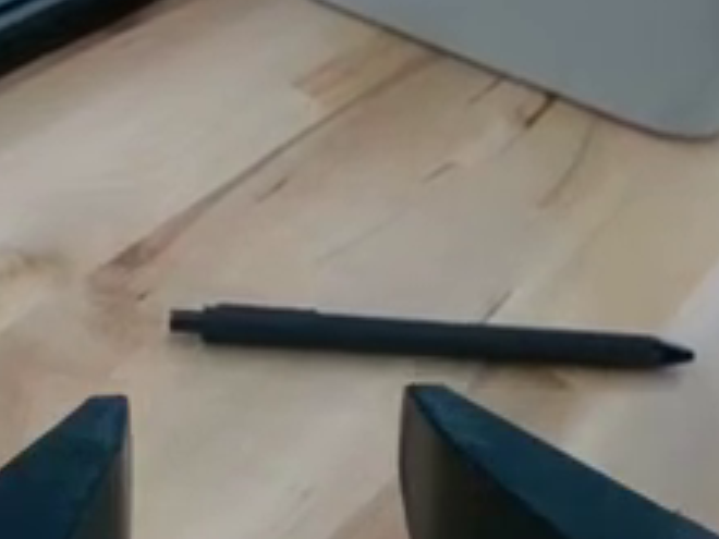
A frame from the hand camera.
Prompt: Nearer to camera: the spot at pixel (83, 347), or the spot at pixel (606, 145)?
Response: the spot at pixel (83, 347)

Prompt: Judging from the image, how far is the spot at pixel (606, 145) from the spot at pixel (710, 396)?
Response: around 0.11 m

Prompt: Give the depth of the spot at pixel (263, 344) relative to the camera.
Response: around 0.29 m

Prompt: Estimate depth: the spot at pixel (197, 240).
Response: around 0.32 m

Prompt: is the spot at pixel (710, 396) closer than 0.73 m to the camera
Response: yes

